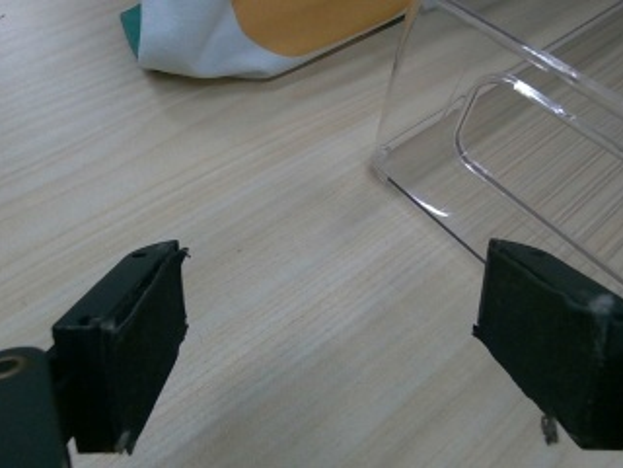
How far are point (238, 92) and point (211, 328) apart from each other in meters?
0.121

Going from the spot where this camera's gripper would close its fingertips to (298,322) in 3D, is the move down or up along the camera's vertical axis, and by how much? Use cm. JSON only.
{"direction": "down", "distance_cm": 2.3}

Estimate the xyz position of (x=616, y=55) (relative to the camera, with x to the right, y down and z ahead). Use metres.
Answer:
(0.172, -0.101, 0.241)

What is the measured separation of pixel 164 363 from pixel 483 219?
0.450 feet

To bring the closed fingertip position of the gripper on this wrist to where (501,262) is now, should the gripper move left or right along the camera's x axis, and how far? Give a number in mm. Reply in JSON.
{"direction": "right", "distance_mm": 33}

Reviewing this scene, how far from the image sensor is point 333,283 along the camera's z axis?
0.502 ft

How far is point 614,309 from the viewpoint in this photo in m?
0.067

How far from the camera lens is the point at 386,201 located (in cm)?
17.5

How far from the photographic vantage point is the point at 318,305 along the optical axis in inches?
5.83

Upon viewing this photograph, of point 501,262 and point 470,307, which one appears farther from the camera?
point 470,307

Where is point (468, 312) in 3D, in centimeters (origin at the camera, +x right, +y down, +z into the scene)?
(5.5, 2.8, 15.0)

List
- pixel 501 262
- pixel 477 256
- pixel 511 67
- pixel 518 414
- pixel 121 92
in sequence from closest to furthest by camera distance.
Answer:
1. pixel 501 262
2. pixel 518 414
3. pixel 477 256
4. pixel 121 92
5. pixel 511 67

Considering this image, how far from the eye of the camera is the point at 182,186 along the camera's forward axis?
0.173 meters

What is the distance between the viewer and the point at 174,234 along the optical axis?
16.0 cm

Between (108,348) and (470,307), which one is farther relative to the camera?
(470,307)

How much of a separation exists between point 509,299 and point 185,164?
0.455ft

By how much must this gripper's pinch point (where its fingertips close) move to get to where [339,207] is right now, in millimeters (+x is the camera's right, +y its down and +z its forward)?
(5, -18, 58)

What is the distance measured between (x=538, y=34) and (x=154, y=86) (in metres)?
0.219

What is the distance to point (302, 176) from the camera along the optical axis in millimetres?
180

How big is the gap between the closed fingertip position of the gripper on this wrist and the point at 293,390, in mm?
47

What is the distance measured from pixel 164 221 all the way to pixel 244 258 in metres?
0.036

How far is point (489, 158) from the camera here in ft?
0.629

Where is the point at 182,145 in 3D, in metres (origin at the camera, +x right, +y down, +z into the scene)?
(-0.057, -0.039, 0.186)

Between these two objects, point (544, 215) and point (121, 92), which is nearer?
point (544, 215)

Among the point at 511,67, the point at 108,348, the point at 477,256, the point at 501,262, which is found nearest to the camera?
the point at 108,348

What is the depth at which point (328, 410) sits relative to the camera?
0.425 feet

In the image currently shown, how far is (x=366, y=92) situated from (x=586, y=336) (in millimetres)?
170
